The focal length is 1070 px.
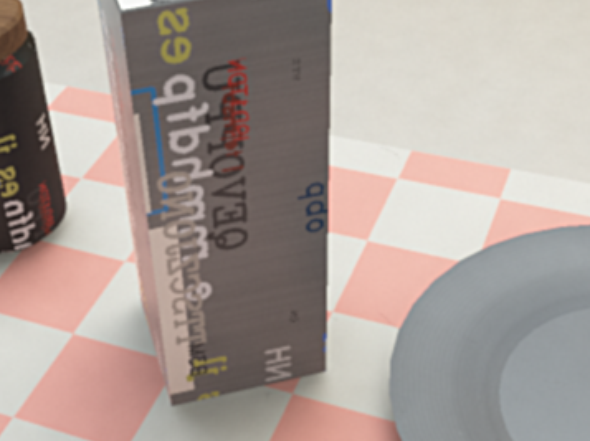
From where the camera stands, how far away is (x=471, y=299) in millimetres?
491

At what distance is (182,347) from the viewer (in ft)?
1.43

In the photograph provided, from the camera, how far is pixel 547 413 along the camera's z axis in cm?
44.9

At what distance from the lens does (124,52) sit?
348 mm

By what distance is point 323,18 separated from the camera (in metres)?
0.36

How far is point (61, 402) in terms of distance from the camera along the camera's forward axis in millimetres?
460

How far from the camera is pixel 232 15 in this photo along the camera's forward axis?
35.1 cm

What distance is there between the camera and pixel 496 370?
1.531 ft
